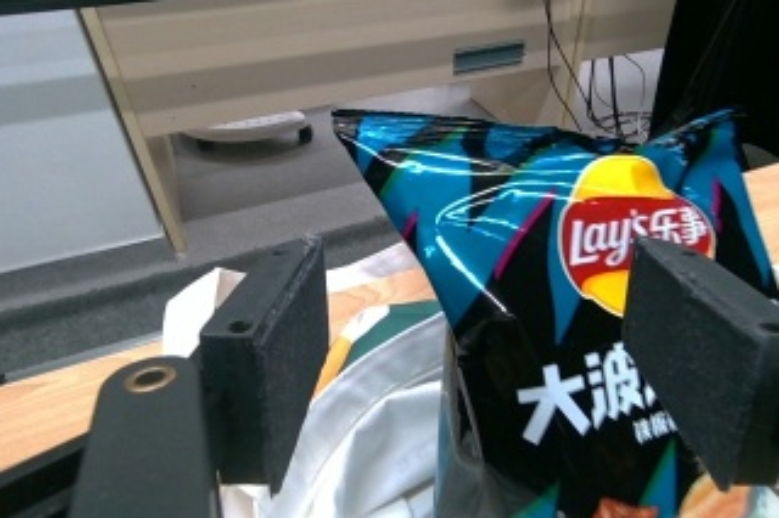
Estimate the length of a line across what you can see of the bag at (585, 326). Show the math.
Actual span ≈ 12.4 cm
Endpoints: (534, 127), (630, 502)
Span in the image = √((630 - 534)² + (502 - 127)²) = 387 px
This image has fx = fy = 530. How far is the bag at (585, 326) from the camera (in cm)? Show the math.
Distance from the camera = focal length · actual span / span in the image = 530 · 12.4 / 387 = 17.0 cm
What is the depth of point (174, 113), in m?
1.163
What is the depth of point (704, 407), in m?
0.079
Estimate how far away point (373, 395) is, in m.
0.253
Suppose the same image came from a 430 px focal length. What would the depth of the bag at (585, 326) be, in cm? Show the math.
Distance from the camera = focal length · actual span / span in the image = 430 · 12.4 / 387 = 13.8 cm
